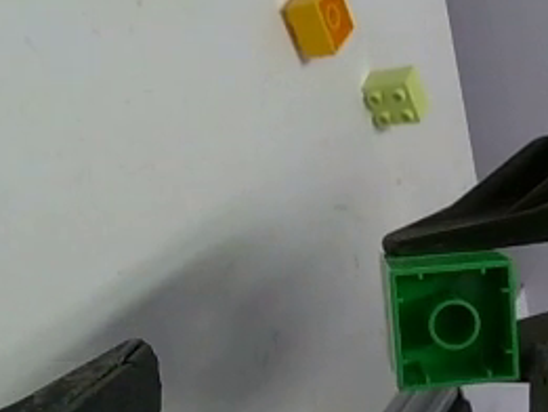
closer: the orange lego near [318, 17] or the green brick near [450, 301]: The green brick.
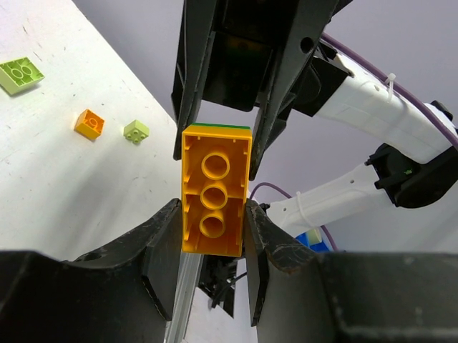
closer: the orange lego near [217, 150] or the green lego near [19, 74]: The orange lego.
